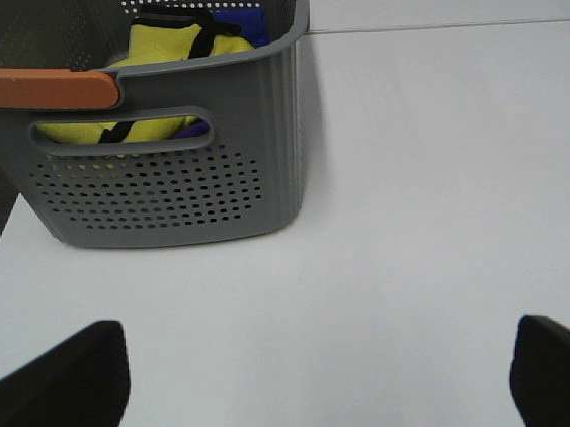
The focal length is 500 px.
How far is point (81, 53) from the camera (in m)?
0.552
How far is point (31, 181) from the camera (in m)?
0.360
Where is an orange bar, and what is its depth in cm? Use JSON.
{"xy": [59, 89], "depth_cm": 28.8}
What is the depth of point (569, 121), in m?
0.526
